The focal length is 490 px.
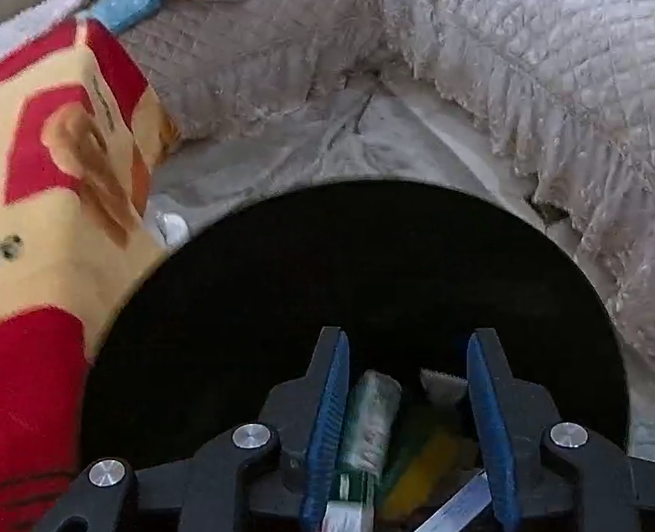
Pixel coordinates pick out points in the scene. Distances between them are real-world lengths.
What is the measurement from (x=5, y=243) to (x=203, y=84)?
0.877m

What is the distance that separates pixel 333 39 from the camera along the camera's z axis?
3.399ft

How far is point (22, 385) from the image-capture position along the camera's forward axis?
171mm

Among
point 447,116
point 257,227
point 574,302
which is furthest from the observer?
point 447,116

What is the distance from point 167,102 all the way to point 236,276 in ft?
3.010

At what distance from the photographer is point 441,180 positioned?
89.6 centimetres

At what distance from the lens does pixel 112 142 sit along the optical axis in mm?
389

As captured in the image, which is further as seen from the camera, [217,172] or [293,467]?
[217,172]

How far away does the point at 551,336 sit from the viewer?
0.608 ft

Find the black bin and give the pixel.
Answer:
(357, 292)

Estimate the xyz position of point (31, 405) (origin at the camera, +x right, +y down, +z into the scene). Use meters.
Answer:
(-0.121, 0.058, 0.166)

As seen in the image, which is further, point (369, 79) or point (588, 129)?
point (369, 79)

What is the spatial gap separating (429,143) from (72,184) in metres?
0.821

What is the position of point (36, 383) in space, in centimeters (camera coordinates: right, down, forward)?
(-12.2, 5.1, 17.3)

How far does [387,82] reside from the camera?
3.701 feet

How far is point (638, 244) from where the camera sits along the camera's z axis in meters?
0.518

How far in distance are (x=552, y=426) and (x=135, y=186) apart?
1.457ft

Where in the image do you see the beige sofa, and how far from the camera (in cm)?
[554, 40], 55.8 cm

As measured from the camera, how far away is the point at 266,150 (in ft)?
3.489
